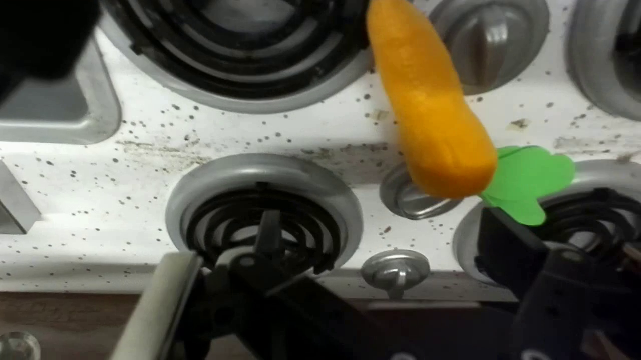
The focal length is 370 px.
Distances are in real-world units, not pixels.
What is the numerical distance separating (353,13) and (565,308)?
11.9cm

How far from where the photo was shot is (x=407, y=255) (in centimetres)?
26.6

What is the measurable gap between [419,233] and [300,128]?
0.11m

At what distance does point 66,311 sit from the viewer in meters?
0.32

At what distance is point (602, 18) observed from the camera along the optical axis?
0.14m

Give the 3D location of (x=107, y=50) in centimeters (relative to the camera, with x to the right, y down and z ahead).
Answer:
(-9.7, -5.9, 16.8)

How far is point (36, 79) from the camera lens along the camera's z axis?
0.594 feet

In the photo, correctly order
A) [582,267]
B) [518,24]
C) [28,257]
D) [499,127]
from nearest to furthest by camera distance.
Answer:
1. [582,267]
2. [518,24]
3. [499,127]
4. [28,257]

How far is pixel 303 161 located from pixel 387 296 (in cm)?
15.8

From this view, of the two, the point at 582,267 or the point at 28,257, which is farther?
the point at 28,257

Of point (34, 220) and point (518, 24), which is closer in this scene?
point (518, 24)

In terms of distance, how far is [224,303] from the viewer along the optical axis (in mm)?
99

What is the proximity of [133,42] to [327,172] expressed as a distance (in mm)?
115

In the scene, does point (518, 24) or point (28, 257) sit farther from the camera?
point (28, 257)

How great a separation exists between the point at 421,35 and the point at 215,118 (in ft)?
0.36

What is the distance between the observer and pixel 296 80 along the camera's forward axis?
0.16 meters

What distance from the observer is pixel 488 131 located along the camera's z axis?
183 millimetres

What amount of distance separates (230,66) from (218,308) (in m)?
0.10

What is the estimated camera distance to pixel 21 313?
0.32 metres

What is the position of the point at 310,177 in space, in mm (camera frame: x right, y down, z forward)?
(-5, -2, 207)

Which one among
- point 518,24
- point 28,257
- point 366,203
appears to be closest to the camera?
point 518,24

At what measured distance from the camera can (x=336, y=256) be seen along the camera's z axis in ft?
0.82

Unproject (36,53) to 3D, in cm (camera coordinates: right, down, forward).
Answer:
(-13.0, -5.8, 16.9)
